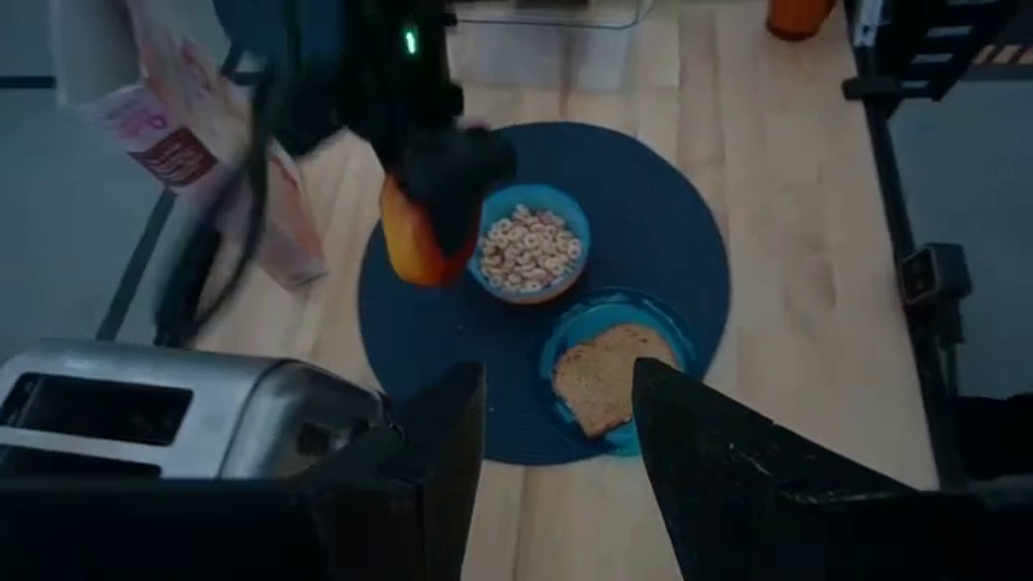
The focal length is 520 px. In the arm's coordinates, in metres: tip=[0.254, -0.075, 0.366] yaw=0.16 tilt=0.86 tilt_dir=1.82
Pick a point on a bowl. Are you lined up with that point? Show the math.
Bowl: at (539, 196)
Going straight down, the gripper lands at: (577, 533)
Offset right in the image: about -0.022 m
Offset up in the image: about 0.302 m
Image right, in the arm's axes = (cos(yaw), sin(yaw)) = (cos(0.16), sin(0.16)) = (0.987, 0.159)
Image up, in the arm's axes = (-sin(yaw), cos(yaw)) = (-0.159, 0.987)
Move = offset right * image right + offset up * image up = -0.022 * (0.987, 0.159) + 0.302 * (-0.159, 0.987) = (-0.070, 0.295) m
Target = tip + move = (0.254, -0.075) + (-0.070, 0.295) = (0.184, 0.220) m
Length of the move = sqrt((-0.070)^2 + 0.295^2) = 0.303 m
Lined up (within 0.02 m)? 0.303 >= 0.02, so no
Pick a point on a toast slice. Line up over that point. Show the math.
Toast slice: at (593, 370)
Going straight down, the gripper lands at: (577, 533)
Offset right in the image: about 0.021 m
Offset up in the image: about 0.136 m
Image right, in the arm's axes = (cos(yaw), sin(yaw)) = (cos(0.16), sin(0.16)) = (0.987, 0.159)
Image up, in the arm's axes = (-sin(yaw), cos(yaw)) = (-0.159, 0.987)
Move = offset right * image right + offset up * image up = 0.021 * (0.987, 0.159) + 0.136 * (-0.159, 0.987) = (-0.001, 0.138) m
Target = tip + move = (0.254, -0.075) + (-0.001, 0.138) = (0.253, 0.063) m
Length of the move = sqrt((-0.001)^2 + 0.138^2) = 0.138 m
Lined up to begin with (within 0.02 m)? 0.138 >= 0.02, so no
